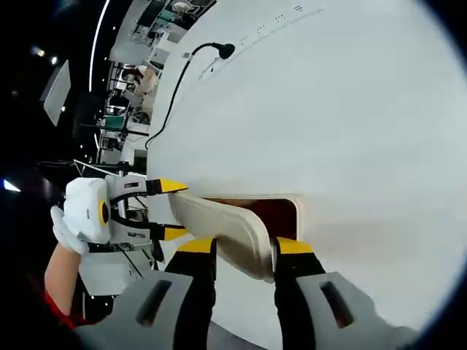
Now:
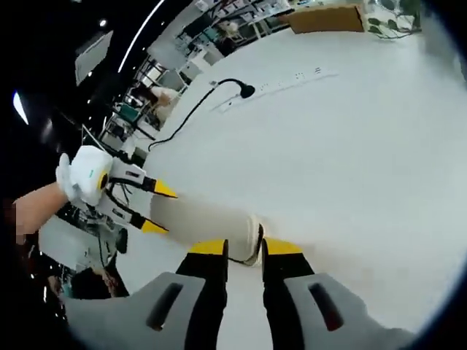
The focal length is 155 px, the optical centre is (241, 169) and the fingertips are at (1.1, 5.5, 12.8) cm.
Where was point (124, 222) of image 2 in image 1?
[145, 241]
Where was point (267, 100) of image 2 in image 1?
[249, 54]
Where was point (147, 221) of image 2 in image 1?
[166, 228]
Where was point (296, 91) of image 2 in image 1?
[278, 36]
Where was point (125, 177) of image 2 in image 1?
[125, 192]
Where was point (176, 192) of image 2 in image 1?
[185, 182]
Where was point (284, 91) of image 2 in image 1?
[265, 39]
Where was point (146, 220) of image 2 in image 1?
[166, 228]
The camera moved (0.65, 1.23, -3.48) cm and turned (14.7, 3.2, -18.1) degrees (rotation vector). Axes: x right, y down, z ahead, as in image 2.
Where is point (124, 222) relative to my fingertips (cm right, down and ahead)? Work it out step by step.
Match in image 1: (145, 241)
Lens distortion: too large to triangulate
Depth by eye ~ 17.8 cm
Right of the camera ~ -18.1 cm
Down from the camera ~ 8.2 cm
From the fingertips = (right, down, depth) - fingertips = (-18.1, 8.2, 17.8) - (1.1, 5.5, 12.8) = (-19.2, 2.7, 5.0) cm
Is that point where the fingertips would close? no
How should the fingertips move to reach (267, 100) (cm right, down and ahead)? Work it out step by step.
Match in image 1: (249, 54)
Lens distortion: too large to triangulate
Depth by eye ~ 27.9 cm
Right of the camera ~ 5.1 cm
Down from the camera ~ -13.5 cm
From the fingertips = (right, down, depth) - fingertips = (5.1, -13.5, 27.9) - (1.1, 5.5, 12.8) = (4.0, -19.0, 15.1) cm
Is that point where the fingertips would close? no
